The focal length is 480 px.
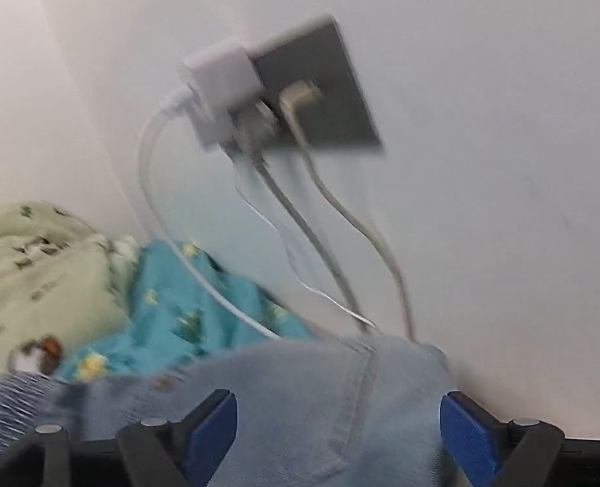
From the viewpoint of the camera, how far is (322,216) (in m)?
0.407

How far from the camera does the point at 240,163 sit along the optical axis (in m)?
0.490

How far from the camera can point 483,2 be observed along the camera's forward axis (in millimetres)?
183

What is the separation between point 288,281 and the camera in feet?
1.797

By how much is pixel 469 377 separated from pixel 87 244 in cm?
76.6

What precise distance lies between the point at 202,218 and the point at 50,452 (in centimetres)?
66.3

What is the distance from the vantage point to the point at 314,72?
31.0cm

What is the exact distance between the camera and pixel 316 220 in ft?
1.377

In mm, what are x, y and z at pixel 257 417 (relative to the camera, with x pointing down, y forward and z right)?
(105, 281, -27)

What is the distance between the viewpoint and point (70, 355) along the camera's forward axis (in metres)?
0.557

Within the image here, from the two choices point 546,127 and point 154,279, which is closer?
point 546,127

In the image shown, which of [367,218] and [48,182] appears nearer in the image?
[367,218]

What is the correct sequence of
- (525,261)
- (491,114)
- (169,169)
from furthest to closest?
(169,169), (525,261), (491,114)

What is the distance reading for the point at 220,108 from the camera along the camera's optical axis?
1.178 feet

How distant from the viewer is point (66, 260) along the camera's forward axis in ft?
2.677

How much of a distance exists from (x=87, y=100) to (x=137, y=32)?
2.113 ft

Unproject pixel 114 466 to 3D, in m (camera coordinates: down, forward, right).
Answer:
(0.042, 0.082, -0.037)

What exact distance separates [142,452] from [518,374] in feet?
0.925

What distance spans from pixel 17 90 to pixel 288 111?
115.8 centimetres

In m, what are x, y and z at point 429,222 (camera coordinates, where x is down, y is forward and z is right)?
(-0.014, 0.298, 0.081)

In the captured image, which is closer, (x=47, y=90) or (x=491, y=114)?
(x=491, y=114)

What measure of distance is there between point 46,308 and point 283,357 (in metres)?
0.472

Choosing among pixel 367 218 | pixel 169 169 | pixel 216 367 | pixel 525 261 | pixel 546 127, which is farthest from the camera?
pixel 169 169
